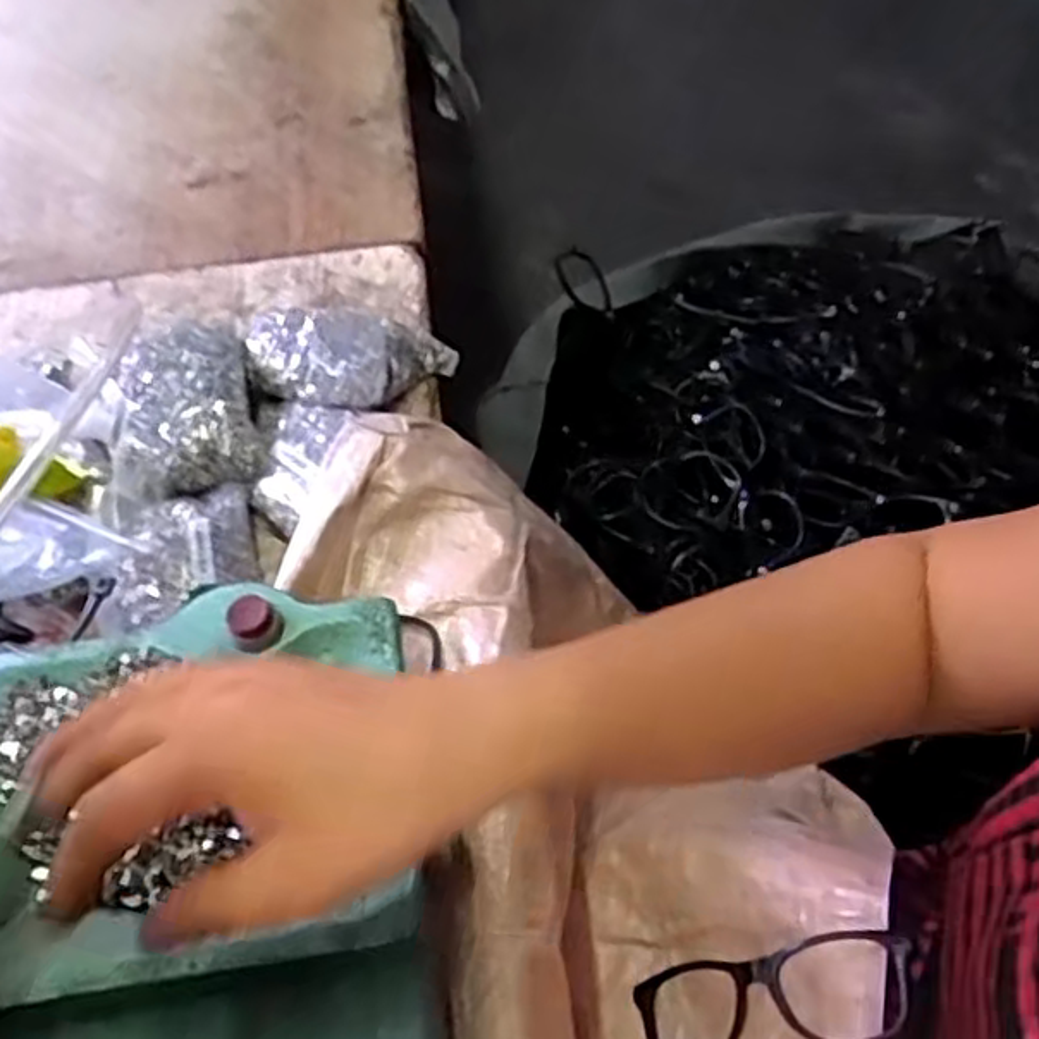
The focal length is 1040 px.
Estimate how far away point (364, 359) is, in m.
0.703
